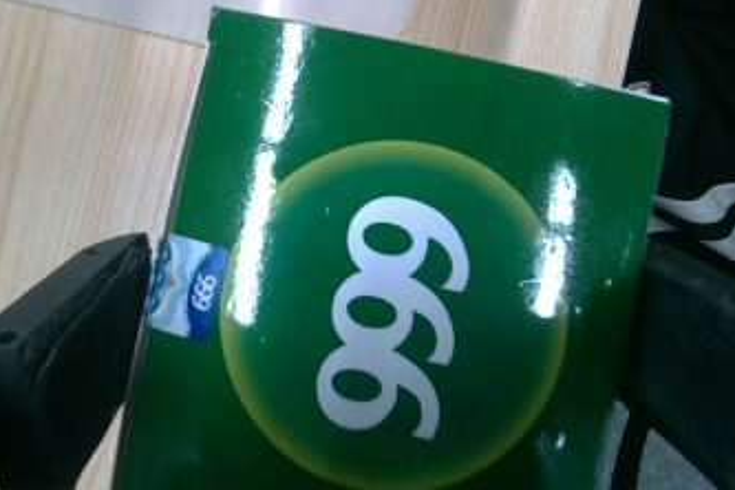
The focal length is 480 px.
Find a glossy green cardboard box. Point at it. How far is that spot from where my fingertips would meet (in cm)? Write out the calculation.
Where the fingertips would meet: pixel (361, 257), depth ≈ 11.4 cm
Glossy green cardboard box: pixel (393, 294), depth ≈ 7.6 cm
Ahead = object depth - fingertip depth = 7.6 - 11.4 = -3.8 cm
Right of the fingertips ≈ 0.2 cm
Down from the fingertips ≈ 0.4 cm
Total distance = √(ahead² + right² + down²) = √((-3.8)² + 0.2² + 0.4²) = 3.8 cm
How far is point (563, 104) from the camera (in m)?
0.077
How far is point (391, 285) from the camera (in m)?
0.076
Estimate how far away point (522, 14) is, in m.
0.154
